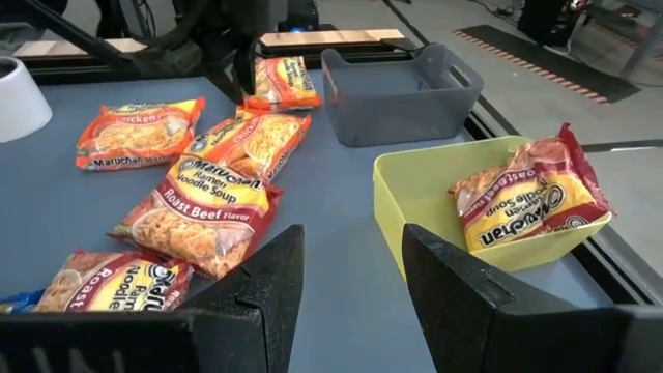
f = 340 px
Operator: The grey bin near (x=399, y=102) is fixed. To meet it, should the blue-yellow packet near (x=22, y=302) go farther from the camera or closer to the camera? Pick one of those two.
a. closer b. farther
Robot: b.
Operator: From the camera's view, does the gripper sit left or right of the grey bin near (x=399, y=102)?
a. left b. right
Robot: a.
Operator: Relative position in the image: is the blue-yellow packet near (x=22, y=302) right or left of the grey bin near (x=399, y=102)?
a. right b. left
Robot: b.
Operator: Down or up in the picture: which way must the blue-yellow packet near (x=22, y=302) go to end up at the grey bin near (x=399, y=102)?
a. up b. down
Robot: a.
